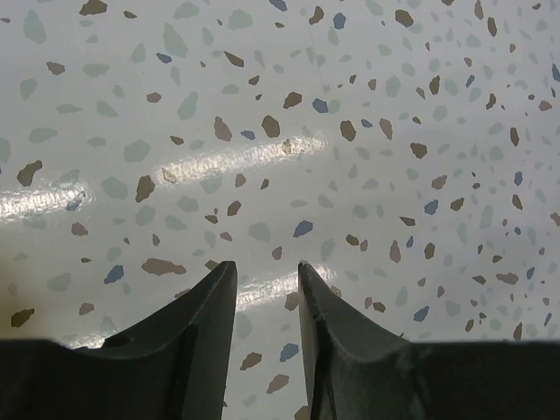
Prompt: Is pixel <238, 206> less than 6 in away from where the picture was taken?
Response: no

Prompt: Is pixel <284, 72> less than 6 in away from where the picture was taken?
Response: no

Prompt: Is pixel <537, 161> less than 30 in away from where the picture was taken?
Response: yes

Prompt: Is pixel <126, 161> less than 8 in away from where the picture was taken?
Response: no

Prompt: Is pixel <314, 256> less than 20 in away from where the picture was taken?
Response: yes

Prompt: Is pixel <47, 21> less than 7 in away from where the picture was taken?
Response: no

